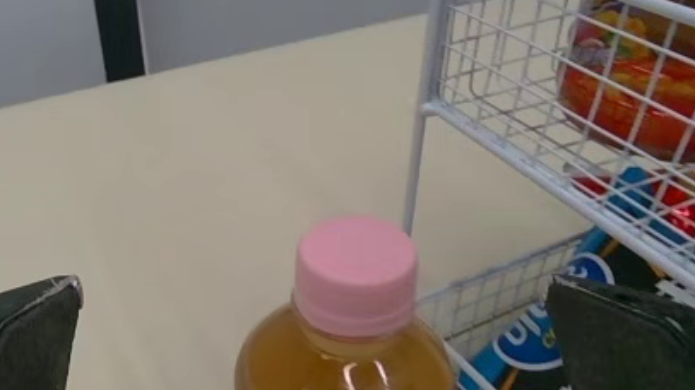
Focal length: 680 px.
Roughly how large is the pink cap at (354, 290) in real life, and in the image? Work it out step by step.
True size ≈ 3.1 cm
Opposite edges: (350, 336), (361, 216)
Size in the image = √((361 - 350)² + (336 - 216)²) = 121 px
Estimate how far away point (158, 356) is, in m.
0.346
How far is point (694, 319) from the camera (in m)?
0.075
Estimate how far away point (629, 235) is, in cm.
17.3
